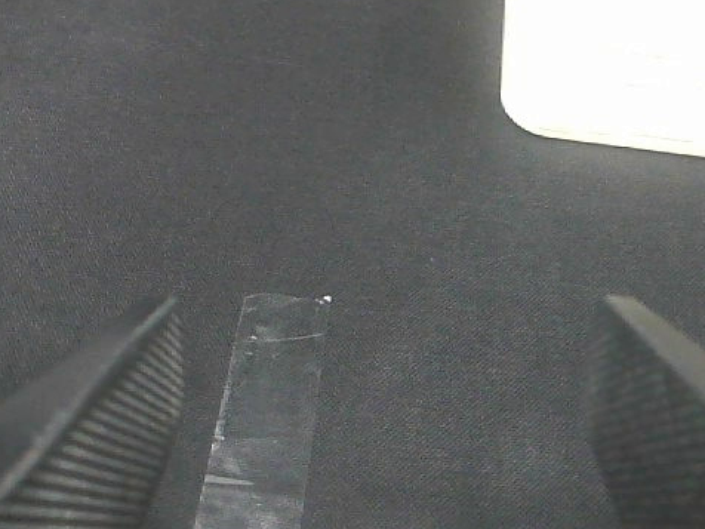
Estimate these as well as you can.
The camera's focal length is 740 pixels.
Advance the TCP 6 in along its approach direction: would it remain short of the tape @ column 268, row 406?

Yes

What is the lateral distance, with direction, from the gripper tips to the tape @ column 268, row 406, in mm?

Left by 52 mm

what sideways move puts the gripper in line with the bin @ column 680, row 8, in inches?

Right by 5.8 in

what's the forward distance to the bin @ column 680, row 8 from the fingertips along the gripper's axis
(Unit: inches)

~10.1 in

